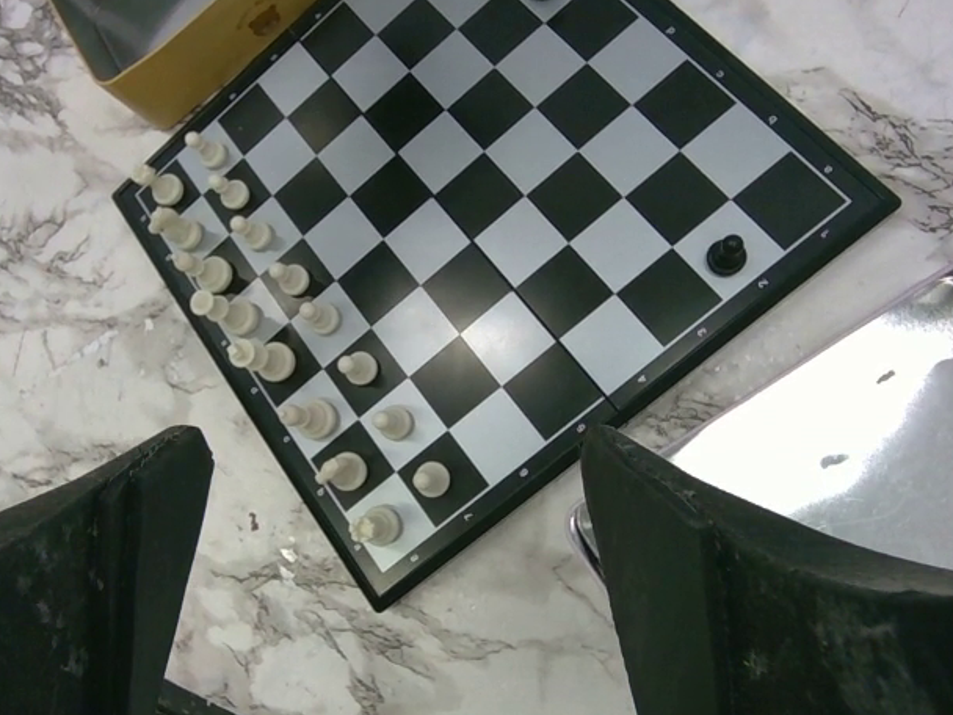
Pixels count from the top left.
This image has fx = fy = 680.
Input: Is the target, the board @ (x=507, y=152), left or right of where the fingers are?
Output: right
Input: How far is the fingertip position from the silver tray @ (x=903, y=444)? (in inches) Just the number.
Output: 9.2
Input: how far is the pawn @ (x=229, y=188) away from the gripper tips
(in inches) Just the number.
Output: 9.9
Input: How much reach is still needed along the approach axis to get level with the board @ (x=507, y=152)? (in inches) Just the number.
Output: 8.0
